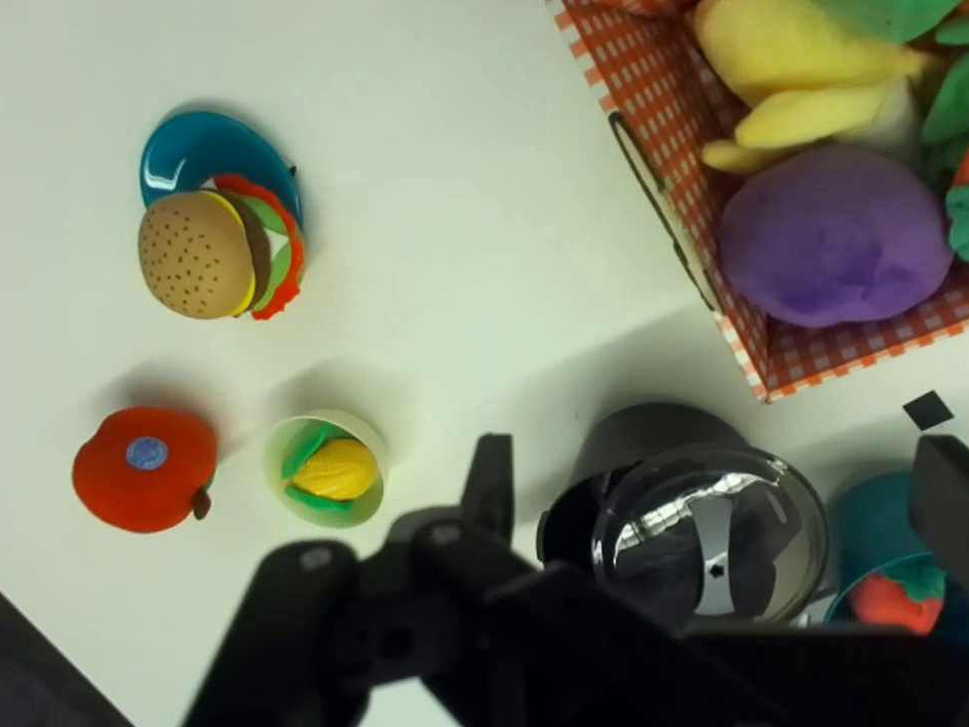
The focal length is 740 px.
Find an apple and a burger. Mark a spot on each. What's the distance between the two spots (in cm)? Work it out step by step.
Apple: pixel (146, 475), depth ≈ 44.0 cm
Burger: pixel (200, 256), depth ≈ 36.0 cm
Gap across the image ≈ 13.8 cm
Depth gap = 44.0 - 36.0 = 8.0 cm
Straight-line distance = sqrt(gap across the image^2 + depth gap^2) = sqrt(13.8^2 + 8.0^2) = 16.0 cm
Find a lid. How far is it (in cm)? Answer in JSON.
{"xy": [713, 536], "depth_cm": 33.8}
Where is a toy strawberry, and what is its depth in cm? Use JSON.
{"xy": [894, 605], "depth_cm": 39.1}
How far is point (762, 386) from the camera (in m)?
0.298
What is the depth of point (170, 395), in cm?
49.2
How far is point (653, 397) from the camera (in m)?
0.421
